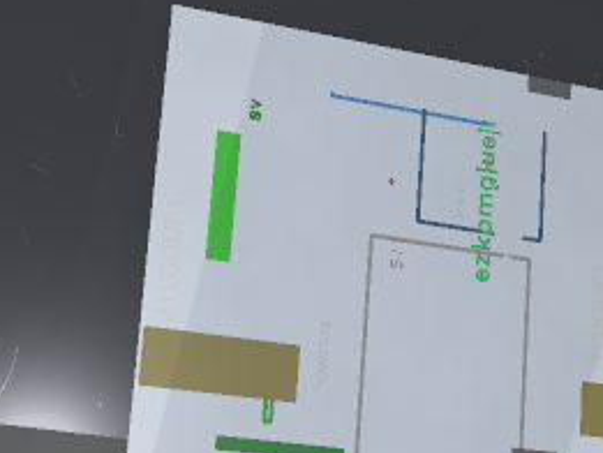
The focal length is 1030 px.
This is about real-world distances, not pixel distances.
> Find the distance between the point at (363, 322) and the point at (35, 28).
~127 mm
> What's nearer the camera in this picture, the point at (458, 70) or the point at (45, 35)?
It looks like the point at (45, 35) is nearer.
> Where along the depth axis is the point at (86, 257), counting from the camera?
283 mm from the camera.
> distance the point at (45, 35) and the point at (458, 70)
Close to 129 mm.
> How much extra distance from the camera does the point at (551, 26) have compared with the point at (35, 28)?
by 63 mm
